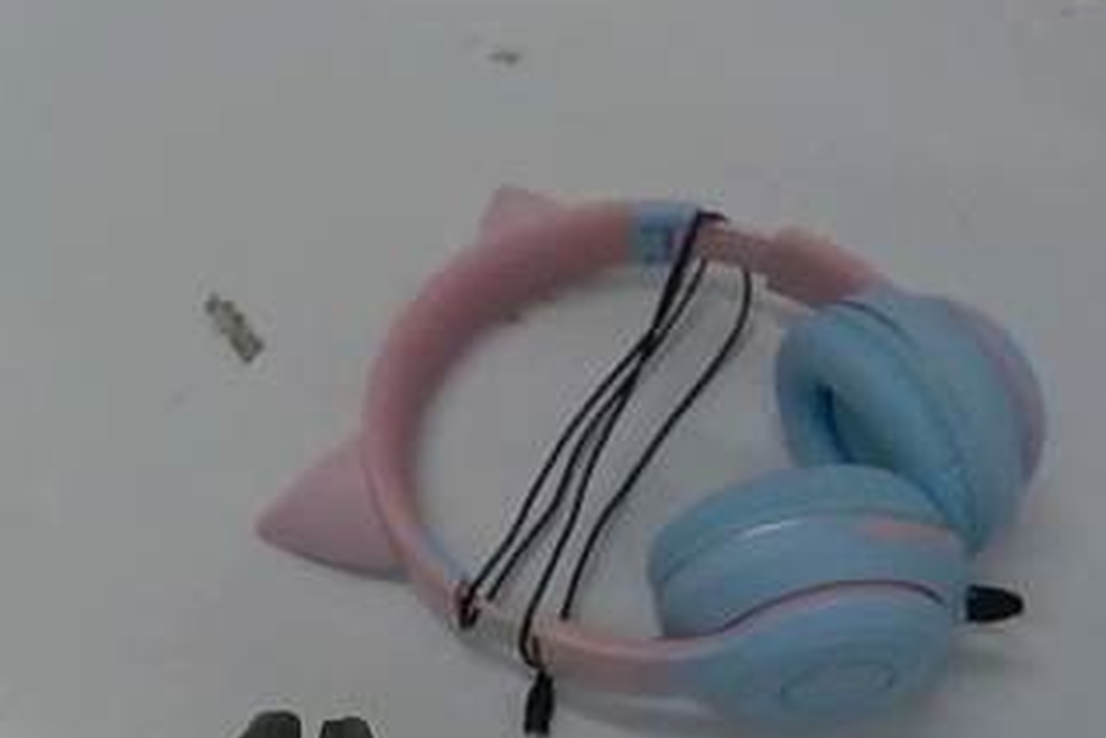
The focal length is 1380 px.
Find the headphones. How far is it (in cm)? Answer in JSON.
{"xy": [810, 582], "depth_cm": 37.1}
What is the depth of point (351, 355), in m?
0.490
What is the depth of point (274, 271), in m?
0.507
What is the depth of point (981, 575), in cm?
44.9
